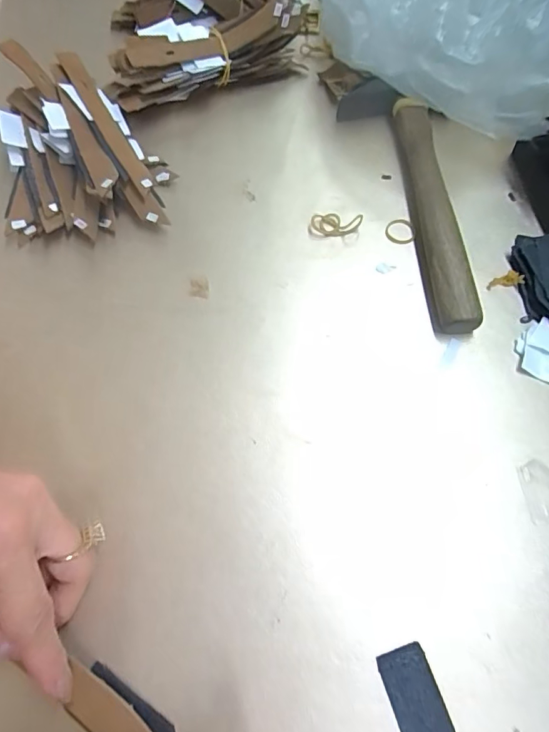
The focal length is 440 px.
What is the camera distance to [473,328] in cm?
27.1

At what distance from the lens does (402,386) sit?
0.876ft

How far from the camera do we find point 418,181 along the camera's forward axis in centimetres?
30.5

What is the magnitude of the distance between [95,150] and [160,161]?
4.4 cm

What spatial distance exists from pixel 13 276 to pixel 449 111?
30.8 cm

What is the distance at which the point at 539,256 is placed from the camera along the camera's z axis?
0.28 meters

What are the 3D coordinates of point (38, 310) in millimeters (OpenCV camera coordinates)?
(-151, -35, 284)

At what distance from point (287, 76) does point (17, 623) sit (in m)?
0.40

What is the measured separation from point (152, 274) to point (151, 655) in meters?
0.21

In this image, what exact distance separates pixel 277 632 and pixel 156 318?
0.19 meters

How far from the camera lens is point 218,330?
0.28 m

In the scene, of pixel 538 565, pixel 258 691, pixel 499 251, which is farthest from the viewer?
pixel 499 251

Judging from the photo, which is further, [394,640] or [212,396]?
[212,396]

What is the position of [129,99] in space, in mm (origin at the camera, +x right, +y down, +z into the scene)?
(-106, -194, 324)

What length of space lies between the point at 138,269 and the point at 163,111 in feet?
0.44

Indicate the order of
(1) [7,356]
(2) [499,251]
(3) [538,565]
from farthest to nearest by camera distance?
(2) [499,251] > (1) [7,356] > (3) [538,565]

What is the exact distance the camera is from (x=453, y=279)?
0.880 ft

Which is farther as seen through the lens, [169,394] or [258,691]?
[169,394]

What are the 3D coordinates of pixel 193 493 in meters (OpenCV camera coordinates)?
(-0.044, 0.069, 0.239)

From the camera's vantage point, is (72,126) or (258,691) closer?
(258,691)

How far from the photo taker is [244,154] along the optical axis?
33.1 centimetres

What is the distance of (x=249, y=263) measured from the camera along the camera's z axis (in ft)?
0.97

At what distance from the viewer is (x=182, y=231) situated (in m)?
0.31
